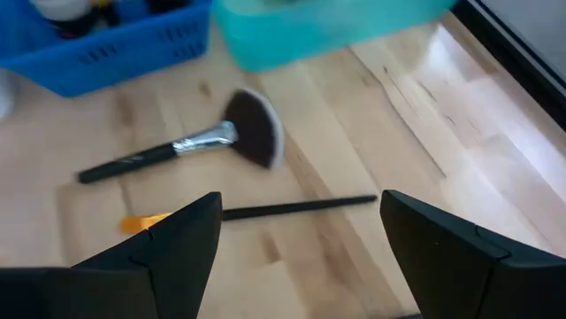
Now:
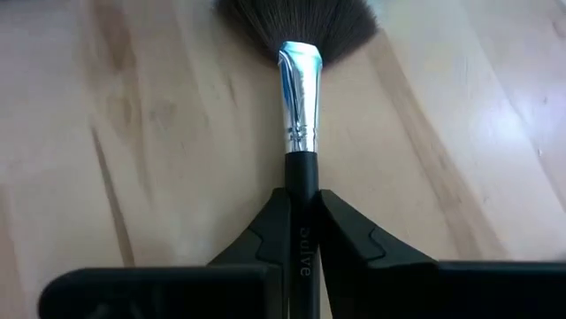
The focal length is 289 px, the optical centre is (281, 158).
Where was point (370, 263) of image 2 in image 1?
on the gripper
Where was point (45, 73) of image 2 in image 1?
[96, 139]
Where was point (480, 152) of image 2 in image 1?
[312, 156]
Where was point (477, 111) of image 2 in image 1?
[310, 136]
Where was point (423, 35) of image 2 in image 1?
[280, 103]
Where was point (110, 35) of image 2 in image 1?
[126, 120]
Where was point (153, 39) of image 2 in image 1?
[146, 120]
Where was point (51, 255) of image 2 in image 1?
[96, 219]
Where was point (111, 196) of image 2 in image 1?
[125, 191]
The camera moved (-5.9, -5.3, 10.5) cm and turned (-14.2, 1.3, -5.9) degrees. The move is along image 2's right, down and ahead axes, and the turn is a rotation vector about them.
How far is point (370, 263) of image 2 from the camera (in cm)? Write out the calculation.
In image 1: it moves with the camera, so can't triangulate
Depth ~ 6.0 cm
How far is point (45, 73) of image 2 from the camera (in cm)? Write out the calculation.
In image 1: (96, 139)
Lens distortion: small
Without the rotation = (96, 139) rotated by (14.2, -1.3, 5.9) degrees = (82, 42)
Shift in x = 82 - 45 = 37 px
Pixels from centre = 82 - 281 = -199 px
Depth = (focal length * move right - pixels from centre * move ahead) / shift = (289 * (-5.9) - (-199) * 10.5) / 37 = (-1705.1 - (-2089.5)) / 37 = 384.4 / 37 = 10.4 cm
